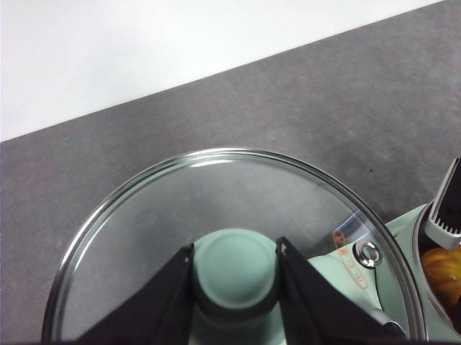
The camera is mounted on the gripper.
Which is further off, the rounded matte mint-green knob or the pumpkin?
pumpkin
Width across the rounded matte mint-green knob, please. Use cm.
3
